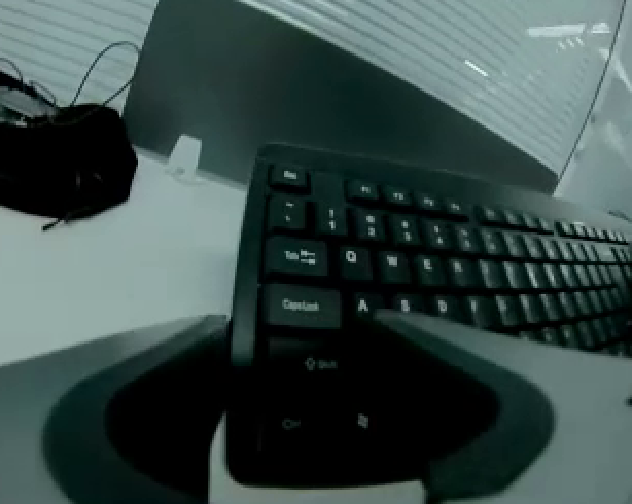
Point [488, 23] or point [165, 87], which one's closer?
Point [165, 87]
Estimate the true distance between point [322, 54] and point [15, 249]. Measure in meters.
0.402 metres
Point [15, 249] or point [239, 54], farther from camera?
Point [239, 54]
